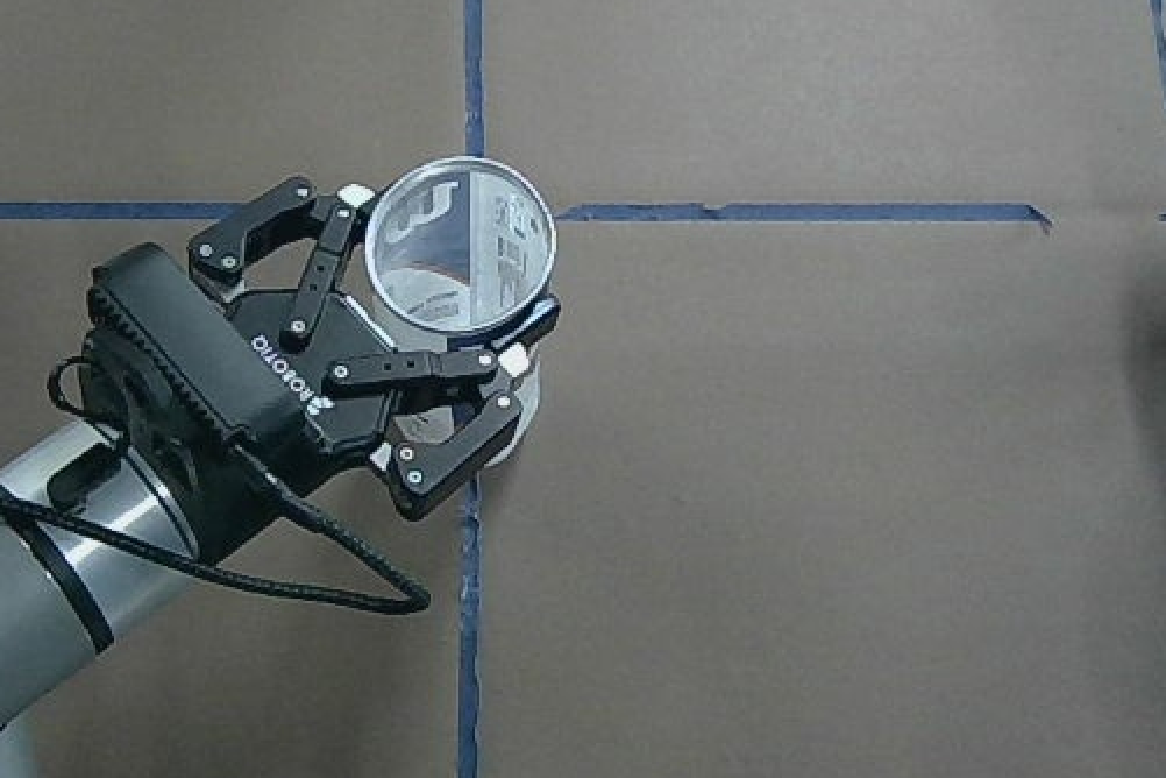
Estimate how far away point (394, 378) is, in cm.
62.6
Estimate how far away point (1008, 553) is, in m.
0.830
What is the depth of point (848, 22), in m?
0.941
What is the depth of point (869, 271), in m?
0.891
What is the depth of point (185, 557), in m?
0.586
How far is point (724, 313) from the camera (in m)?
0.876
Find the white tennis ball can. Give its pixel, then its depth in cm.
(459, 245), 74.7 cm
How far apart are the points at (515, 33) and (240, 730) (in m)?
0.422
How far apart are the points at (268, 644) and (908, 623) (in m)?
0.321
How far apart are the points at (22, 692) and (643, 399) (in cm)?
39.3
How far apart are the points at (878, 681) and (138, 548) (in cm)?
40.4
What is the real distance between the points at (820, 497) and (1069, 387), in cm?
15.0
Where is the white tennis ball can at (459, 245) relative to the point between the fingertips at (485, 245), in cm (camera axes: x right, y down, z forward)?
-1.3, -0.7, 6.9
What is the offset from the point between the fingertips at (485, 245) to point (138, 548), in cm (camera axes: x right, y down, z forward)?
-12.0, 11.7, -10.6
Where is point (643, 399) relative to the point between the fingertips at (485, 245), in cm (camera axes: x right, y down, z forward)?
8.1, 6.3, 18.0
